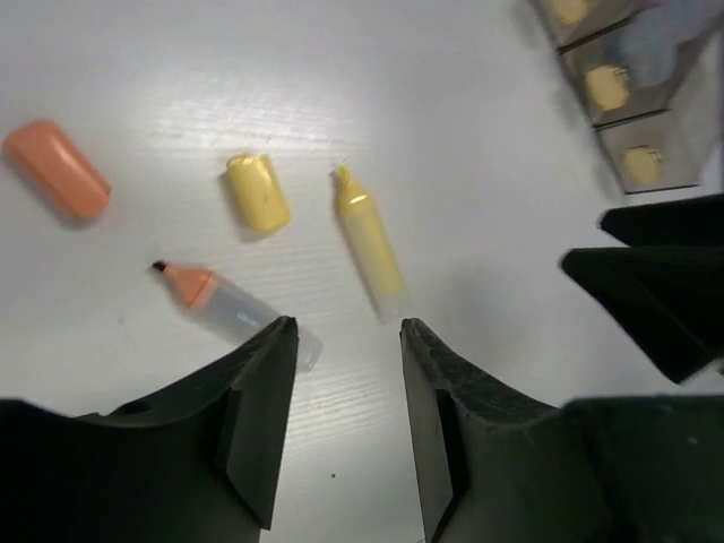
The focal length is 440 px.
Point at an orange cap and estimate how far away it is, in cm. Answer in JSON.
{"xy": [57, 170], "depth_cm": 18.8}
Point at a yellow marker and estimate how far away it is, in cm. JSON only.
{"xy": [369, 244], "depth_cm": 27.5}
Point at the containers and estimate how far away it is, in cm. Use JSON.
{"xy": [611, 89], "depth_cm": 36.1}
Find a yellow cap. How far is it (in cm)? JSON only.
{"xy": [257, 195], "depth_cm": 23.3}
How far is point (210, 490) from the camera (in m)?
0.074
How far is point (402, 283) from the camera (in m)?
0.285
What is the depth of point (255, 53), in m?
0.247
